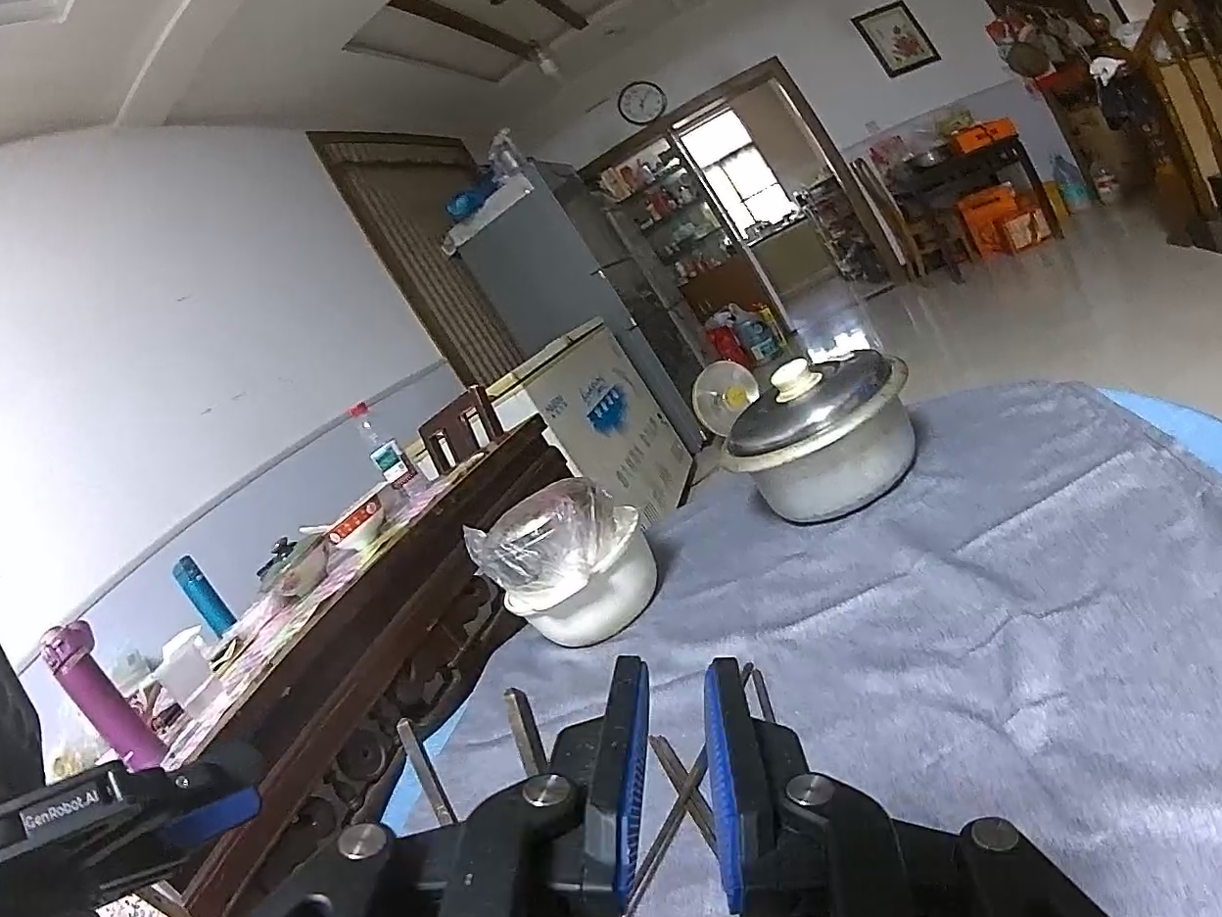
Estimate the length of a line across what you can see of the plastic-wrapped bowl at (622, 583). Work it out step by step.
Actual span ≈ 14.6 cm
Edge pixels: (535, 627), (655, 565)
Apparent span = sqrt((655 - 535)^2 + (627 - 565)^2) = 135 px
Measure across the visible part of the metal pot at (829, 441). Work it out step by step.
Actual span ≈ 19.4 cm
Edge pixels: (723, 452), (911, 426)
Apparent span = sqrt((911 - 723)^2 + (452 - 426)^2) = 190 px
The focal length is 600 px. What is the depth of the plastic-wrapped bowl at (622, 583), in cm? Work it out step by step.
Depth = focal length * actual span / apparent span = 600 * 14.6 / 135 = 64.9 cm
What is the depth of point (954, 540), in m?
0.448
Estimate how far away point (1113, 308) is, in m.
1.847
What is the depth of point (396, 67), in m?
2.258
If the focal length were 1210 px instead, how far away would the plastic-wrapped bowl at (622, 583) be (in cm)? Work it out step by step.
Depth = focal length * actual span / apparent span = 1210 * 14.6 / 135 = 130.9 cm
